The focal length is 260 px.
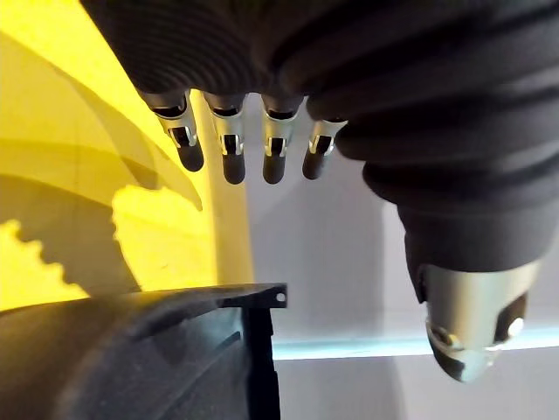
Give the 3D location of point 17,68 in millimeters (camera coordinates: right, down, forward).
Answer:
(-94, -53, 91)

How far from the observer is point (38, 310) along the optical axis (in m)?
0.072

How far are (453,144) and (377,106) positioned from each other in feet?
0.068

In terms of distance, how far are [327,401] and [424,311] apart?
315mm

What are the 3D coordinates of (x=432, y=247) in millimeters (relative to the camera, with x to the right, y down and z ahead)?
(53, 10, 95)

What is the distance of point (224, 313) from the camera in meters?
0.088

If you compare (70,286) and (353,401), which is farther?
(353,401)

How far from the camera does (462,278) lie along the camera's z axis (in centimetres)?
9.6

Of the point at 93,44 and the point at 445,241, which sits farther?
the point at 93,44

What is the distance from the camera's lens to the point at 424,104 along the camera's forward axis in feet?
0.203

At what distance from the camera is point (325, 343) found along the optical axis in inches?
25.37

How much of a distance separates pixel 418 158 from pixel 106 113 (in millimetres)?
129

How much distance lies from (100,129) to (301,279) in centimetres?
59.2

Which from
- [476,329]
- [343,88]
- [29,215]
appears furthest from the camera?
[476,329]

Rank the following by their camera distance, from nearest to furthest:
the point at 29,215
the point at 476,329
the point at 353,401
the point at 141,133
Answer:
the point at 29,215 < the point at 476,329 < the point at 141,133 < the point at 353,401

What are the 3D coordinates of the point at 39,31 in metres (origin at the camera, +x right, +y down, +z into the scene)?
(-0.092, -0.071, 0.097)

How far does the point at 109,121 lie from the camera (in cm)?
11.9

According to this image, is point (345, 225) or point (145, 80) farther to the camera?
point (345, 225)

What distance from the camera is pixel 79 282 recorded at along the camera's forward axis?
0.098 m

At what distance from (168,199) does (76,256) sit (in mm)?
60

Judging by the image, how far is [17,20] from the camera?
3.56 inches

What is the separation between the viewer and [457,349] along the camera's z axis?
11.9cm

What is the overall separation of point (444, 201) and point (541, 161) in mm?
24
